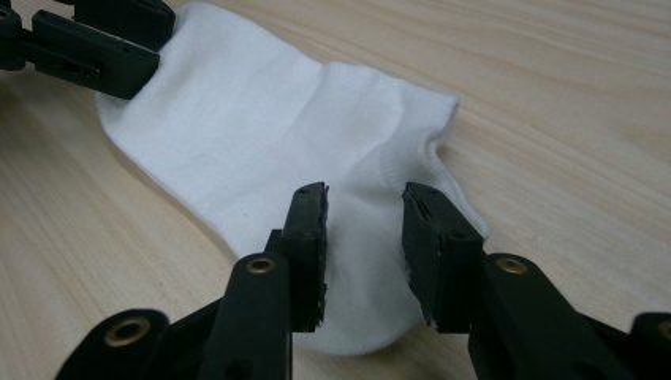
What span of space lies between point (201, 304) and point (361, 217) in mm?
66

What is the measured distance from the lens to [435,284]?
0.229 feet

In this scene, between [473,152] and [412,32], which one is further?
[412,32]

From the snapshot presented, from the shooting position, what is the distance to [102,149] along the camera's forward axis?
160 millimetres

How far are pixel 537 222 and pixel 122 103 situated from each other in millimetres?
173

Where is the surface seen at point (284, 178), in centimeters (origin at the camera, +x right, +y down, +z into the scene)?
(-1.7, -0.4, 11.5)

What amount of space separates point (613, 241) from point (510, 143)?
1.74 inches

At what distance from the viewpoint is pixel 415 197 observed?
0.09 metres

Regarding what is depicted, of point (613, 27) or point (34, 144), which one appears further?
point (34, 144)

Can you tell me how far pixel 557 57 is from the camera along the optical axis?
13.9 cm

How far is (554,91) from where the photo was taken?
13.2cm

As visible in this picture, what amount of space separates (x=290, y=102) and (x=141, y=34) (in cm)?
9.3

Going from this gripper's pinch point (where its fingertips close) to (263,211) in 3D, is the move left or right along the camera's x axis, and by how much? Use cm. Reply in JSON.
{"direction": "left", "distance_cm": 3.1}

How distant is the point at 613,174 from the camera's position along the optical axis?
11.4 cm

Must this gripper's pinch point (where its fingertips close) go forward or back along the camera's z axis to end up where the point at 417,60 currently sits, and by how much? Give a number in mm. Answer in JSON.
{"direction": "forward", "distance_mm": 38}

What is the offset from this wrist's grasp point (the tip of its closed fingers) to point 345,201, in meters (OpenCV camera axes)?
(-0.006, -0.003, -0.012)

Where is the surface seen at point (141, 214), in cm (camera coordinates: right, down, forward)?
(-7.9, 1.0, 14.0)

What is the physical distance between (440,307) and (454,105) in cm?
6.0

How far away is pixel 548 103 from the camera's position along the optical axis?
0.13m

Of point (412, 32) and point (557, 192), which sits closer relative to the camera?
point (557, 192)

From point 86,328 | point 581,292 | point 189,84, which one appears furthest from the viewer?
point 189,84

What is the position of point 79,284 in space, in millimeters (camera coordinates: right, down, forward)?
(-97, 36, 130)

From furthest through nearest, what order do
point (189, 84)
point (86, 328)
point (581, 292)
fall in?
point (189, 84) > point (86, 328) > point (581, 292)

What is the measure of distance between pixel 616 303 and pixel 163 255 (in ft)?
0.49

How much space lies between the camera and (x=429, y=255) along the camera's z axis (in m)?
0.07

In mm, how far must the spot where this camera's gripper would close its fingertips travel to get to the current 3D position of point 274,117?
52

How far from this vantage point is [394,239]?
94 mm
